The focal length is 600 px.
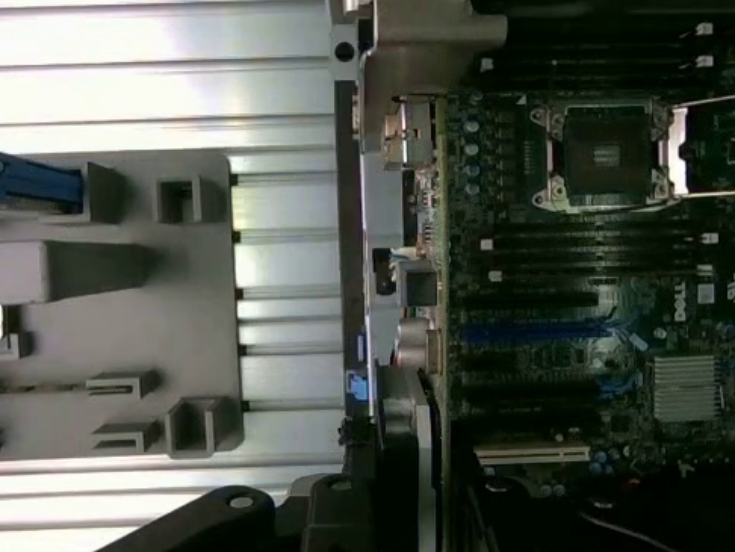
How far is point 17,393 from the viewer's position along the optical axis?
1.317 ft

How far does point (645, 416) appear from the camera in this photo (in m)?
0.405

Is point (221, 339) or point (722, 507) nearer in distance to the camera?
point (722, 507)

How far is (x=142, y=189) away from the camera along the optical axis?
0.411m

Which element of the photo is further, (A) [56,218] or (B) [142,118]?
(B) [142,118]

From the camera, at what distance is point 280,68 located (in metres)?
0.408

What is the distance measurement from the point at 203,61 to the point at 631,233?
0.315 meters

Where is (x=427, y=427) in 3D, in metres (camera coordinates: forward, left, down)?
(0.131, -0.013, 0.033)

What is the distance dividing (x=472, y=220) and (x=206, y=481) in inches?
10.32

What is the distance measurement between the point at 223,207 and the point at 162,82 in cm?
9.7

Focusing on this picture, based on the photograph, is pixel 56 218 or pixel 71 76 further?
pixel 71 76

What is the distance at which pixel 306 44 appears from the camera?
407mm

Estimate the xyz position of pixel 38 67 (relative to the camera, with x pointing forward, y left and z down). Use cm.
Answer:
(41.1, 22.9, -14.5)

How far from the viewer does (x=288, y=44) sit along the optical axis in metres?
0.407

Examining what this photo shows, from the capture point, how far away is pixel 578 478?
15.89 inches

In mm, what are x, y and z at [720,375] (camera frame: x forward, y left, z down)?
(403, -242, 68)

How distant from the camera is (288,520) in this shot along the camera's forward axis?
0.343ft

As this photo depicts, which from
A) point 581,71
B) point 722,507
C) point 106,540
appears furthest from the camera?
point 106,540

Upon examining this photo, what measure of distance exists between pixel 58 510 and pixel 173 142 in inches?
10.81

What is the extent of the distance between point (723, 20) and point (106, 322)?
46.4cm

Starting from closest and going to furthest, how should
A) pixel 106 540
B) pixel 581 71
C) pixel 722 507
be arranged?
pixel 722 507 < pixel 581 71 < pixel 106 540

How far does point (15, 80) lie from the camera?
41.2cm

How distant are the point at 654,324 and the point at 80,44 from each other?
439 millimetres
